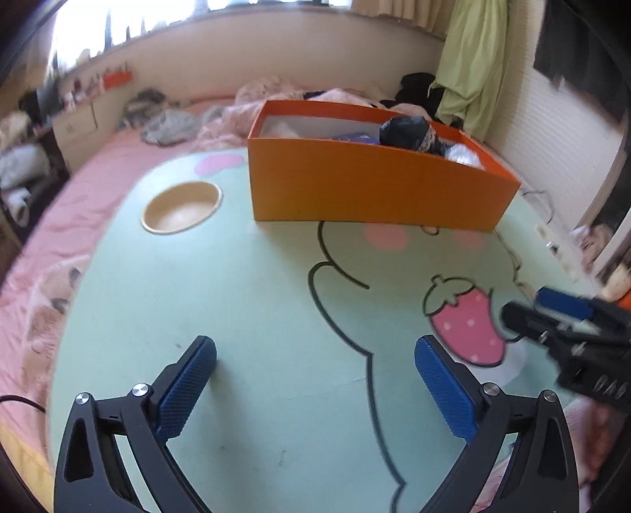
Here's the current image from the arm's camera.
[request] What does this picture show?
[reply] A gripper with blue pads is held over a pale green table with a cartoon drawing and an open orange box on it, with a pink-covered bed behind.
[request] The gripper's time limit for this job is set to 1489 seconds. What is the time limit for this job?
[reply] The time limit is 1489 seconds.
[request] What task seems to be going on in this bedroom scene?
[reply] Tabletop handling with a gripper
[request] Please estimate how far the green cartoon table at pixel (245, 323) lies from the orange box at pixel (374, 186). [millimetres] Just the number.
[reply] 114
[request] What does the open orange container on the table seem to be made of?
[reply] It seems to be made of cardboard.
